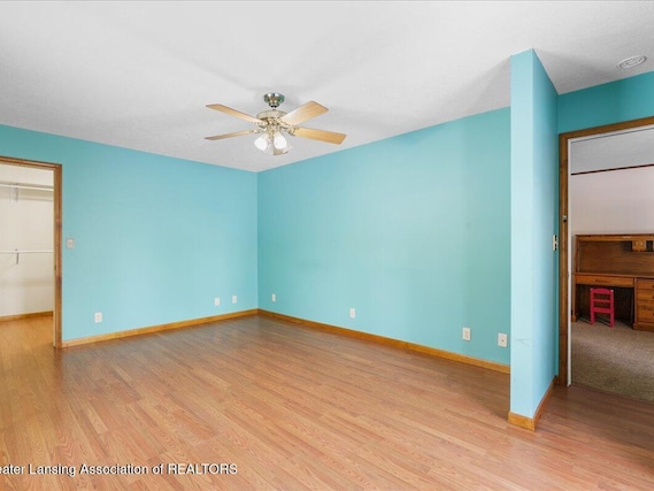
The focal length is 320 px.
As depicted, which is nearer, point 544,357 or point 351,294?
point 544,357

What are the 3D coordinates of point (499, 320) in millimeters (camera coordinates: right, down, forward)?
(1609, 702, 3136)

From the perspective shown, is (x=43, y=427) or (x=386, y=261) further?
(x=386, y=261)

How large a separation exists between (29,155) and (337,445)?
4.24 metres

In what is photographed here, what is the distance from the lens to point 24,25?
1.76 meters

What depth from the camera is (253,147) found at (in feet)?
13.7

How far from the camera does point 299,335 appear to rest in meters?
4.34

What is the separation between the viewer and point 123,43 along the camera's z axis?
1.95 meters

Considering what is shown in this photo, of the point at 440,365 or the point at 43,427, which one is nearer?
the point at 43,427

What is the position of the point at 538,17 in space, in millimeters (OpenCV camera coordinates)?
(1156, -1250, 1847)

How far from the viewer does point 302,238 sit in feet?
16.2

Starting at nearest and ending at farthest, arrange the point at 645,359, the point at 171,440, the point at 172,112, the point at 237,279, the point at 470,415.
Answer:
the point at 171,440, the point at 470,415, the point at 172,112, the point at 645,359, the point at 237,279

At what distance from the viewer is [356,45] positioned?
2.04 meters

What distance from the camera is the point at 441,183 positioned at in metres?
3.51

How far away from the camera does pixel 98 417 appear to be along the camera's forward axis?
2.17 metres

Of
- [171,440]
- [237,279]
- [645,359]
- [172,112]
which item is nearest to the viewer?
[171,440]

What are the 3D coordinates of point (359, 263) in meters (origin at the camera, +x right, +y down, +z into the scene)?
(0.41, 0.24, 4.24)

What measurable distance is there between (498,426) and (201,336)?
134 inches

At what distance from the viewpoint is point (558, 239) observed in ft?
9.37

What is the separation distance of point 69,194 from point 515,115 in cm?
456

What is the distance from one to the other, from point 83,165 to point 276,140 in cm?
280

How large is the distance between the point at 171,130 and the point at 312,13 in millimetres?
2376

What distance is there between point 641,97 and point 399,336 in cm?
292
